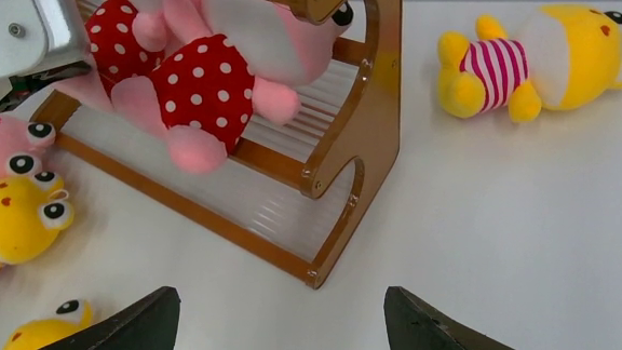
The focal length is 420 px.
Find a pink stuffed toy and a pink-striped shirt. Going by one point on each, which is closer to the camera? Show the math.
Pink stuffed toy: at (242, 59), depth: about 31.2 cm
Pink-striped shirt: at (497, 61), depth: about 43.4 cm
Compare the depths: 31.2 < 43.4
Closer to the camera: pink stuffed toy
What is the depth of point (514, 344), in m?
0.39
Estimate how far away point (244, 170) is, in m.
0.53
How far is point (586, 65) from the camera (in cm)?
40.3
